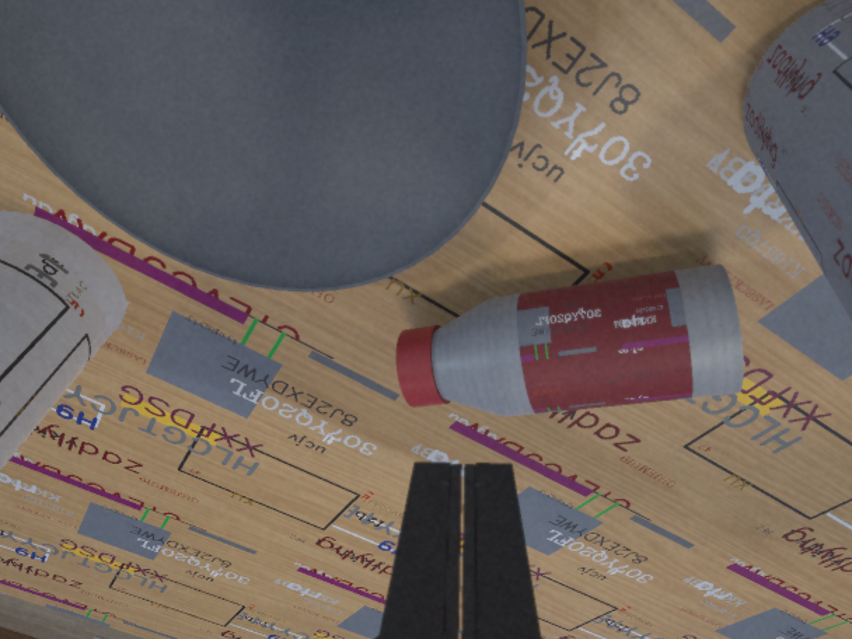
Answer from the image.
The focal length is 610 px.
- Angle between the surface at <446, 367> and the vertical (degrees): 48
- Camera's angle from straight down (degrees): 41
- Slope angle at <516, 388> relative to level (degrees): 11
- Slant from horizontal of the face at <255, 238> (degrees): 25
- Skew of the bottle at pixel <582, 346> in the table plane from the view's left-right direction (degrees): 18
